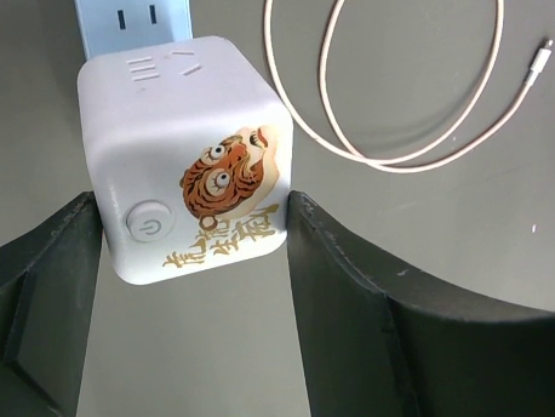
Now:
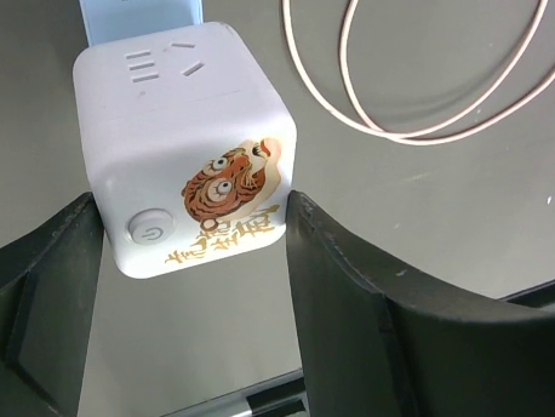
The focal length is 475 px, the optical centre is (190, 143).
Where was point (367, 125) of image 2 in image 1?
[350, 152]
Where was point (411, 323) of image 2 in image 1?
on the gripper
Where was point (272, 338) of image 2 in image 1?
[273, 383]
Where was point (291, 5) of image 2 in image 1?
[272, 39]
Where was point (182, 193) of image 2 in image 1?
[180, 183]
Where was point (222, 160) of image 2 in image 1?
[220, 148]
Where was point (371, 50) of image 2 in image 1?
[348, 80]
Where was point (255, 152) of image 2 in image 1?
[252, 141]
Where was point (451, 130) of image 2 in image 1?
[430, 157]
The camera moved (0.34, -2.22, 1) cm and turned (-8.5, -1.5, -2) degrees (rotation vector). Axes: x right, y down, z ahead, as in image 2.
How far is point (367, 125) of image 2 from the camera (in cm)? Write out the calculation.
Same point in image 1: (350, 152)
Lens distortion: small
Without the rotation = (350, 152) rotated by (8.5, 1.5, 2) degrees = (366, 87)
Parallax in y = 87 - 125 = -38 px
Pixels from centre = 87 - 143 = -56 px
Depth = (focal length * move down - pixels from centre * move ahead) / parallax = (475 * (-2.22) - (-56) * 1) / (-38) = (-1054.5 - (-56)) / (-38) = -998.5 / (-38) = 26.3 cm
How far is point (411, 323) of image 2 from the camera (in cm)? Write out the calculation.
Same point in image 1: it moves with the camera, so can't triangulate
Depth by eye: about 5.7 cm
